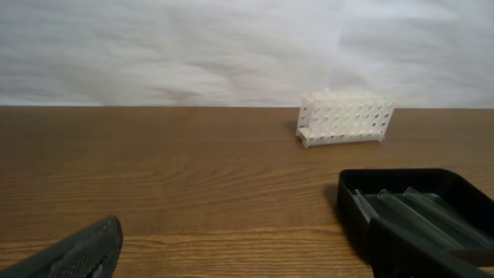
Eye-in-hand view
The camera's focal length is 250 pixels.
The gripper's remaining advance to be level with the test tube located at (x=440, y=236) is 6.3 in.
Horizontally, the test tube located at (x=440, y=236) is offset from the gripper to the right.
